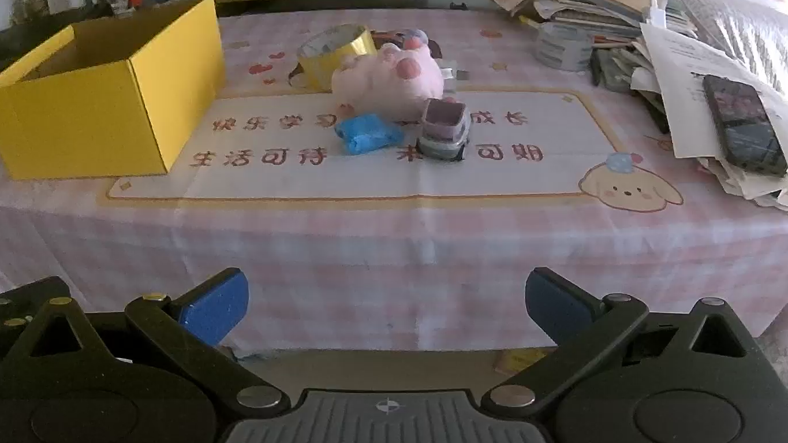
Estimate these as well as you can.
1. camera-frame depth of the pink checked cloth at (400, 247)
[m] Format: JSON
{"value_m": 0.32}
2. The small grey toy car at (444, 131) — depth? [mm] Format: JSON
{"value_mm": 362}
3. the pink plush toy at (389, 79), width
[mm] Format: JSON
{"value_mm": 98}
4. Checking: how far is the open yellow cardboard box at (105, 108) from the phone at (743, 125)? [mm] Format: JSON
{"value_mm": 613}
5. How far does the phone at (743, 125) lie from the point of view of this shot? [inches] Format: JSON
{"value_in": 13}
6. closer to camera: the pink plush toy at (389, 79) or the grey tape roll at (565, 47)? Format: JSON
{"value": "pink plush toy"}
